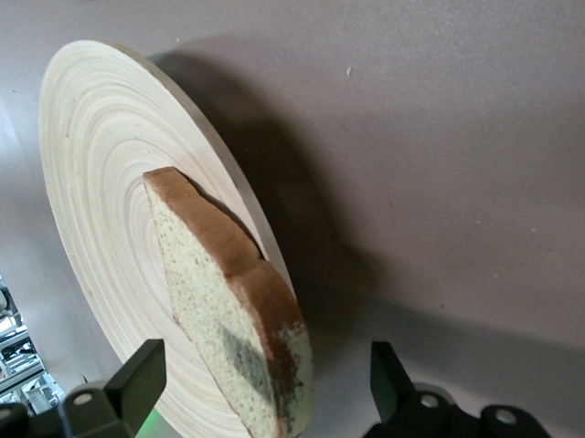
[request] For someone behind the camera facing the same way, is the plate at column 116, row 120 on their right-hand side?
a) yes
b) no
[reply] b
[request] Seen through the back of a slide of this image, which side holds the plate at column 116, row 120, left or right?
a) left
b) right
[reply] b
